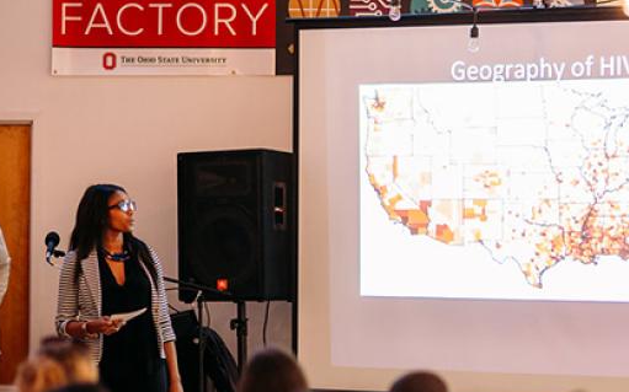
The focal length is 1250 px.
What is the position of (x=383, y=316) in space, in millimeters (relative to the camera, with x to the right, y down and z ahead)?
(351, 615, 6383)

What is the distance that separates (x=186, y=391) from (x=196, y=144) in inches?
59.3

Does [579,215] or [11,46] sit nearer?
[579,215]

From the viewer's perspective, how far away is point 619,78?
610 cm

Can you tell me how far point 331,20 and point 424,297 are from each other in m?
1.51

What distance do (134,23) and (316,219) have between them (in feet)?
6.15

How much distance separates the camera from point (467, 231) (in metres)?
6.23

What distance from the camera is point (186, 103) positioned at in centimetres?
748

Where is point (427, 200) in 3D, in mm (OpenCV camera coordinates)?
(568, 25, 6295)

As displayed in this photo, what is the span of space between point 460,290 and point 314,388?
0.94m

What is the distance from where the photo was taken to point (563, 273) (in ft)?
20.1

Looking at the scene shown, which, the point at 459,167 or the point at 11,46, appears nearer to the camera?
the point at 459,167

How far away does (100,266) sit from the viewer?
18.7ft

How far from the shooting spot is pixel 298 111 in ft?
21.4

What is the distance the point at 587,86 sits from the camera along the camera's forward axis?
6.14 meters

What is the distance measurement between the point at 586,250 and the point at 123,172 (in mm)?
2867

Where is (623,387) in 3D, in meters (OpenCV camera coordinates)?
(1.49, 0.92, 6.04)

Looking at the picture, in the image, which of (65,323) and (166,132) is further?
(166,132)

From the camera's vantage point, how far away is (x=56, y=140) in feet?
24.7

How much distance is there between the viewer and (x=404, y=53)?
21.1ft

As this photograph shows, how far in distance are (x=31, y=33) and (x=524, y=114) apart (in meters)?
3.12
